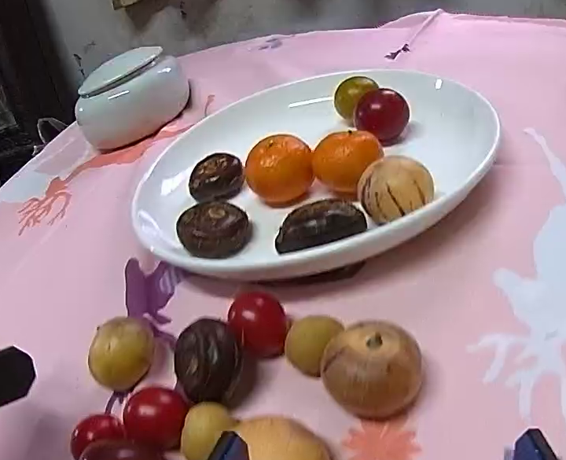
Prompt: Could you tell me how far apart the surface at (x=213, y=296) and the surface at (x=371, y=252) really are, in mm? Roughly is fine. Leave out the unit.
Response: 97

Prompt: Work out how far the surface at (x=377, y=150) is from the surface at (x=211, y=172). Use mm. Roughly is fine. Leave out the unit.
Response: 122

Prompt: For this image, determine the depth of the surface at (x=201, y=350). Use mm. Roughly is fine. Leave out the unit.
Response: 210

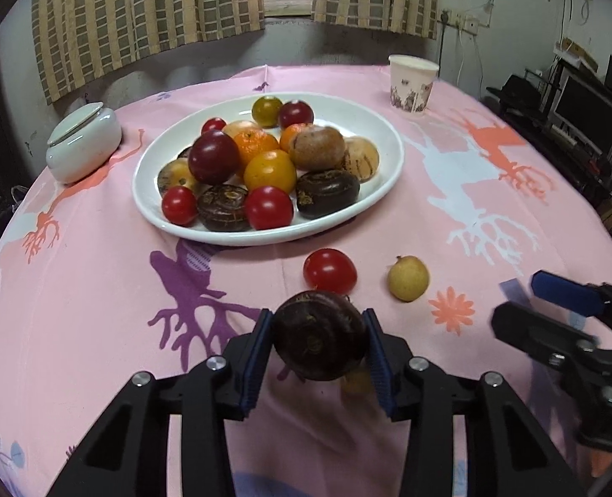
Prompt: Could you tell me how far apart the surface at (x=207, y=102) and the surface at (x=255, y=150) really are, in mm? Roughly is fine. Leave out the unit.
Response: 248

Prompt: Work out how far the surface at (x=300, y=184) is from the surface at (x=279, y=187). Use mm. Roughly is fine. Leave out the unit.
Response: 17

Prompt: For this image, determine the depth of the surface at (x=284, y=252). Use mm. Roughly is fine. Leave out the unit.
Response: 176

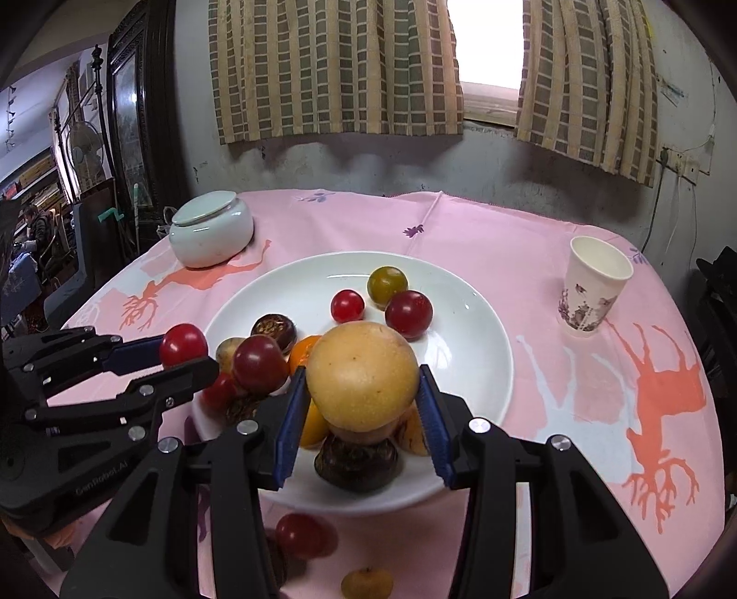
Prompt: Could you tell me how far apart the surface at (x=413, y=267) and the surface at (x=264, y=297) really are, in mm? Roughly is fine. Leave out the unit.
Response: 156

Prompt: Work out how far the surface at (x=228, y=143) is from the surface at (x=271, y=226). Use mm. Roughly is fine. Leave out the unit.
Response: 932

Prompt: For this image, determine the depth of the surface at (x=243, y=211). Use mm. Roughly is fine. Leave out the unit.
Response: 377

